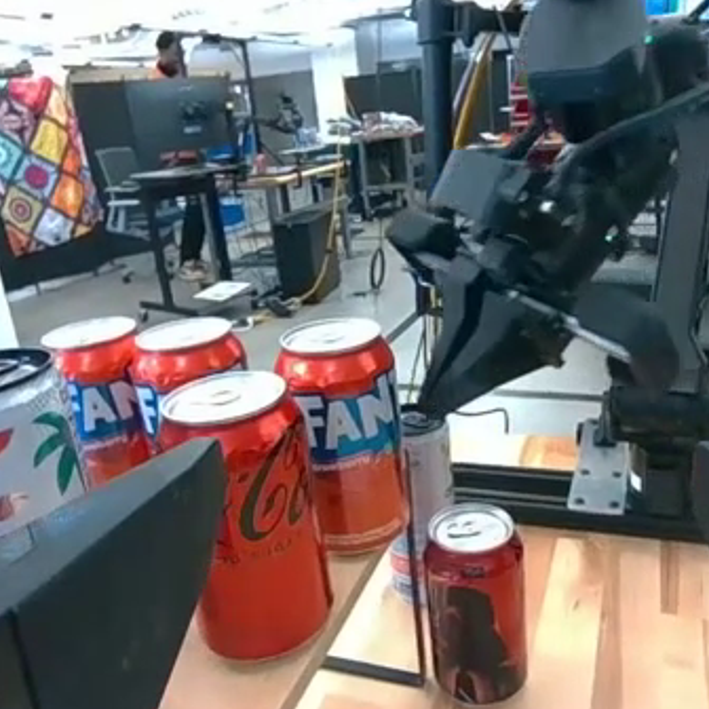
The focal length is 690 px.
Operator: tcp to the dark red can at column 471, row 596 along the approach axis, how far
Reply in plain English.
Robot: I'd say 10 inches.
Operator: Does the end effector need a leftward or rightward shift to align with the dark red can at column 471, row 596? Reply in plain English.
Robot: It's right for the dark red can at column 471, row 596.
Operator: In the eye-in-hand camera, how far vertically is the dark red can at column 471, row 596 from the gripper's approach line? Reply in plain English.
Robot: Move 9 inches down.
